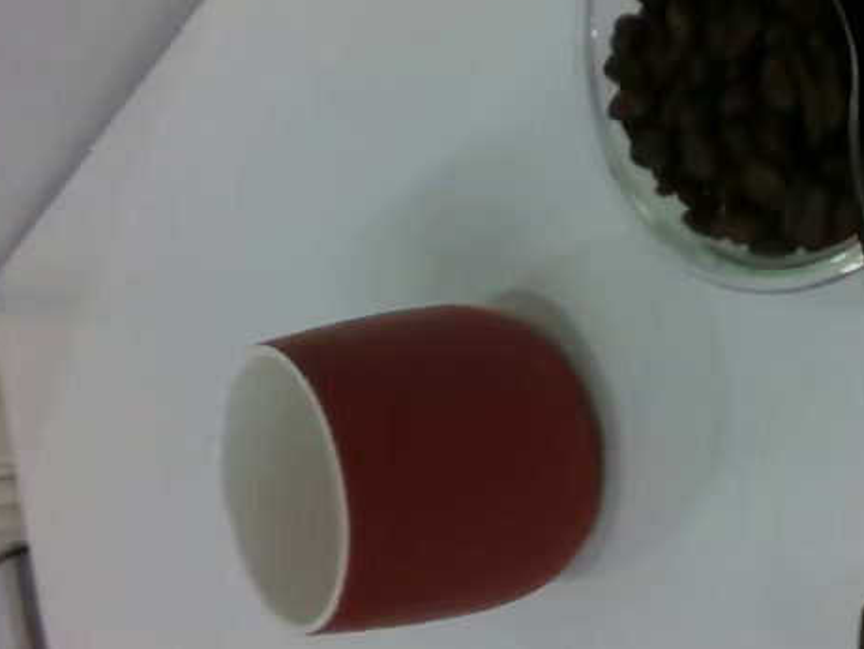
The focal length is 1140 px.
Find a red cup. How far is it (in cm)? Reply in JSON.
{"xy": [409, 454], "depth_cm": 29.0}
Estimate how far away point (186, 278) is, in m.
0.570
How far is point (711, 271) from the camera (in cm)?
19.3
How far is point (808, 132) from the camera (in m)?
0.180
